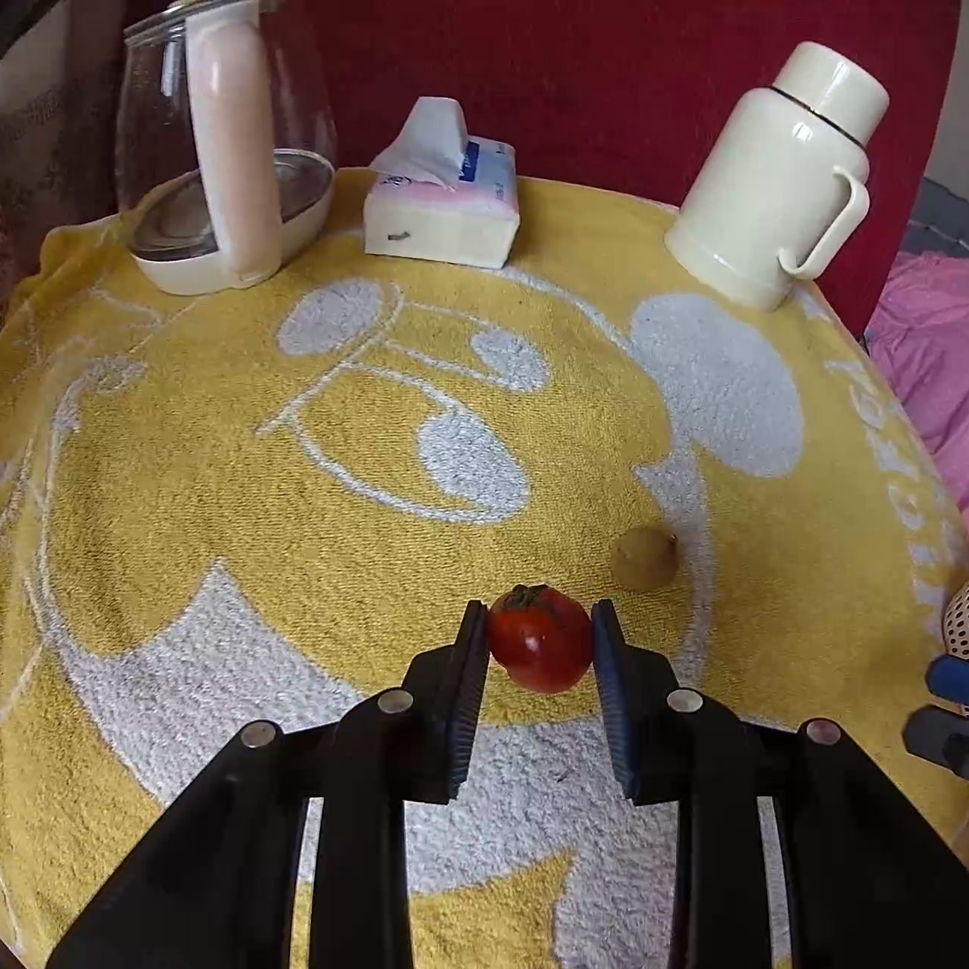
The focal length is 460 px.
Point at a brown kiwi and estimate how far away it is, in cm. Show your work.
Position in the image: (646, 558)
Opposite edges: (637, 525), (653, 591)
Apparent span = sqrt((653 - 637)**2 + (591 - 525)**2) = 68 px
Physical span ~ 3.0 cm
Depth = focal length * physical span / apparent span = 460 * 3.0 / 68 = 20.3 cm
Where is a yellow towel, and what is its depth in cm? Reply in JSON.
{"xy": [243, 526], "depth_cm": 15.7}
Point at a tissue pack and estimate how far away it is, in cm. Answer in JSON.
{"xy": [442, 203], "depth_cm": 22.7}
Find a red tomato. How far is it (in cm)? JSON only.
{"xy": [539, 644], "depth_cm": 11.0}
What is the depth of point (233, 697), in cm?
12.7
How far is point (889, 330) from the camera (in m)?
1.007
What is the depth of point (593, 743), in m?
0.155
